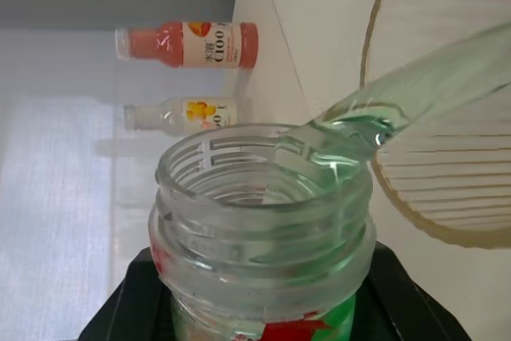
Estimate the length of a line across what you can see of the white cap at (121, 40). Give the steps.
Actual size ≈ 4.0 cm
Endpoints: (121, 28), (123, 58)
Apparent size = √((123 - 121)² + (58 - 28)²) = 30 px
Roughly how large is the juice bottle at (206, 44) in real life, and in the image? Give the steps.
Actual size ≈ 19.5 cm
Endpoints: (116, 43), (257, 45)
Apparent size = √((257 - 116)² + (45 - 43)²) = 141 px
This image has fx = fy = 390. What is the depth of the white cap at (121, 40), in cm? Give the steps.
Distance = focal length × actual size / apparent size = 390 × 4.0 / 30 = 52.0 cm
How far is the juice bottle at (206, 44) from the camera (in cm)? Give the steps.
Distance = focal length × actual size / apparent size = 390 × 19.5 / 141 = 53.9 cm
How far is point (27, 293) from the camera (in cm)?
77.3
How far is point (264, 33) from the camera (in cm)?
49.0
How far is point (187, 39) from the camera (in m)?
0.521
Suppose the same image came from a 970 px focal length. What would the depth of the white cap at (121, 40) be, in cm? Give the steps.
Distance = focal length × actual size / apparent size = 970 × 4.0 / 30 = 129.3 cm
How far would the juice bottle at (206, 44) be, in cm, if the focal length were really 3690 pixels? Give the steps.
Distance = focal length × actual size / apparent size = 3690 × 19.5 / 141 = 510.3 cm
